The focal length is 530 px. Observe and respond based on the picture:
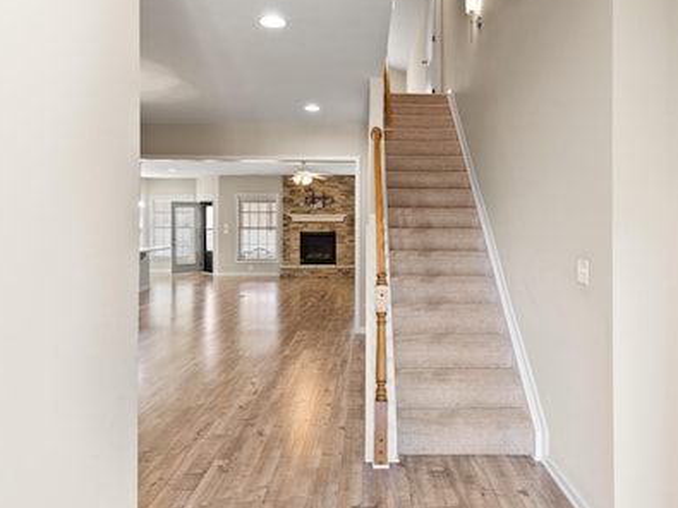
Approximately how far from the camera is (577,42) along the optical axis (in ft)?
7.89

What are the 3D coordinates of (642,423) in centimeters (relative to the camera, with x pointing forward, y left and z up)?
(209, -122, -68)

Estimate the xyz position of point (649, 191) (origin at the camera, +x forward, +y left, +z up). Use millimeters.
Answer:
(2021, -1232, 249)

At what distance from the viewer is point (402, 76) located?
11209mm

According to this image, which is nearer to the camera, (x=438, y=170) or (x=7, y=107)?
(x=7, y=107)

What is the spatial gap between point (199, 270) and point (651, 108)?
12999 mm

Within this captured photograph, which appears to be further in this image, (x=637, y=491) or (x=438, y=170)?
(x=438, y=170)

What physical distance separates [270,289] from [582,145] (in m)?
8.77

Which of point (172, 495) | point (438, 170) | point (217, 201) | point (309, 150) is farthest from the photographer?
point (217, 201)

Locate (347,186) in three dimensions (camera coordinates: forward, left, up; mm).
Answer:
(13155, -245, 1696)

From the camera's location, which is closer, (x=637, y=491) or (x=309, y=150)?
(x=637, y=491)

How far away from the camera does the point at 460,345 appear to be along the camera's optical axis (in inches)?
139

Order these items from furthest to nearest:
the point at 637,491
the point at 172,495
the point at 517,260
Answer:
the point at 517,260
the point at 172,495
the point at 637,491

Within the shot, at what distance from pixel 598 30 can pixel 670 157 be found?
655mm

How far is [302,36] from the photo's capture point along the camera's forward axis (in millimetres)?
3564

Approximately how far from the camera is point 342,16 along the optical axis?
3.18 m

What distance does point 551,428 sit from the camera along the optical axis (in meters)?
2.88

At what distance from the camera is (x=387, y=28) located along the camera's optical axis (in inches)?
135

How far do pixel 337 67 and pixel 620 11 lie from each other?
8.47 ft

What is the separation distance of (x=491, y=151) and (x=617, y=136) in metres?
2.20

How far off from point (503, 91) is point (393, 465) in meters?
2.66

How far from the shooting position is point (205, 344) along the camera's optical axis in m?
5.92

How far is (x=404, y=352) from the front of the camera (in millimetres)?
3522
